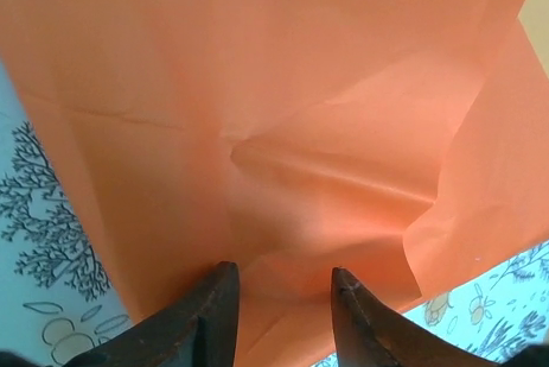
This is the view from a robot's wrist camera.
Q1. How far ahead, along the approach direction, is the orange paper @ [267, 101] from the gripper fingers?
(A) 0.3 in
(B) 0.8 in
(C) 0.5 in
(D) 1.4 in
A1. D

